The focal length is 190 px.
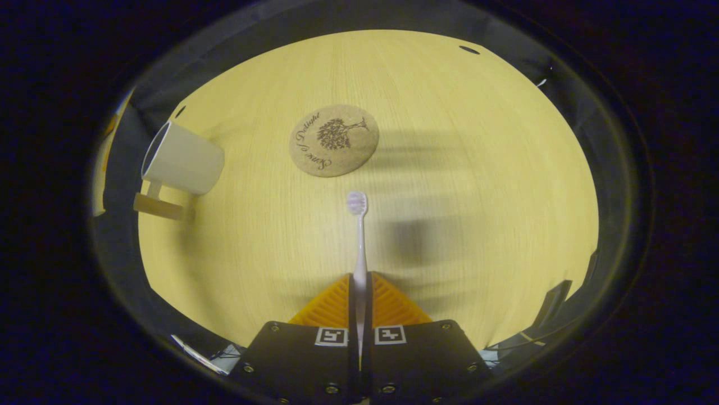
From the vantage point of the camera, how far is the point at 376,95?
0.585ft

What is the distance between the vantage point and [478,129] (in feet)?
0.511

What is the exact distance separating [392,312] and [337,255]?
0.083 metres

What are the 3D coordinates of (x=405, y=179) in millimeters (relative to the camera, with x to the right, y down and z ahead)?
(48, -43, 164)

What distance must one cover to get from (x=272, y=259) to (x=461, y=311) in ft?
0.673

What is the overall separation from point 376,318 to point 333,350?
3.7 centimetres

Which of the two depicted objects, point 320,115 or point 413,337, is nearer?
point 413,337

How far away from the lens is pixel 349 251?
16.5 centimetres

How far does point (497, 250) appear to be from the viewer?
14.4 cm

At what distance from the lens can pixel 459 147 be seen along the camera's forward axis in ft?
0.521

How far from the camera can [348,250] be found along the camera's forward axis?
16.5 centimetres

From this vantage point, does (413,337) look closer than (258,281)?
Yes

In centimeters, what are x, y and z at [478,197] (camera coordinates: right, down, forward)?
(12.3, -2.5, 15.2)

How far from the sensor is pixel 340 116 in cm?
17.8

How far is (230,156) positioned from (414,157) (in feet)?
0.757

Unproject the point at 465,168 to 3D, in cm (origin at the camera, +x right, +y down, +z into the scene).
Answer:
(11.2, -5.9, 15.6)

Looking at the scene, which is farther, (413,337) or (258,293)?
(258,293)

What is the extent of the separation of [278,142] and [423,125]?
0.540 feet

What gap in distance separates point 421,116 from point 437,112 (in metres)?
0.025

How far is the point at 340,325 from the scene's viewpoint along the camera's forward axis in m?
0.087

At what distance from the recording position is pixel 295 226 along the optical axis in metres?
0.174
